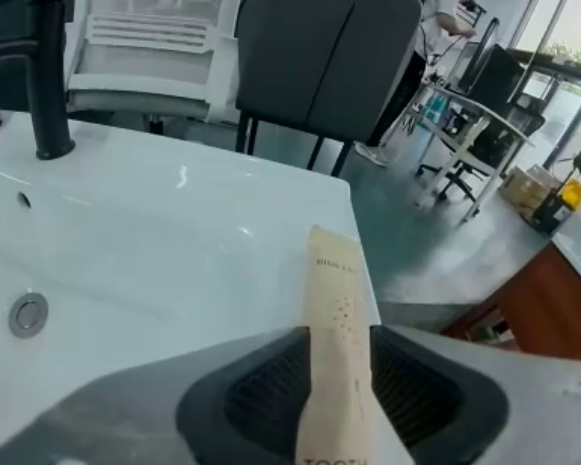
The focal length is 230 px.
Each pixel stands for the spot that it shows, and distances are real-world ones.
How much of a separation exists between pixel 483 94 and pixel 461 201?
92.8 cm

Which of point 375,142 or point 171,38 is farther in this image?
point 375,142

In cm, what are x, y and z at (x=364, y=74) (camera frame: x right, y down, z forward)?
(16.0, -36.9, 43.6)

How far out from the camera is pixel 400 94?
127.3 cm

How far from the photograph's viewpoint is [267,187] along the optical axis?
241mm

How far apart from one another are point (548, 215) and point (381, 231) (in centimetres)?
303.2

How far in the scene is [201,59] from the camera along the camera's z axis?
489 millimetres

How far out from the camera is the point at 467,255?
1075 millimetres

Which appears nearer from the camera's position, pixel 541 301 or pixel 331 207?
pixel 331 207

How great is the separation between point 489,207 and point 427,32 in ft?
5.927

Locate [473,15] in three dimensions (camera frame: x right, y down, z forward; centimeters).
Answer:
(119.1, -150.9, 83.3)

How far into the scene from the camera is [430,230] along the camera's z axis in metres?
1.169

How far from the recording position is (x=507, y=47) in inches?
93.97

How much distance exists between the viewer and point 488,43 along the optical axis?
67.4cm

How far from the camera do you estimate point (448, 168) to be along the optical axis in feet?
3.721

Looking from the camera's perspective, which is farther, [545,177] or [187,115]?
[545,177]

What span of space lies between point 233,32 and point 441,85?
60.68 inches
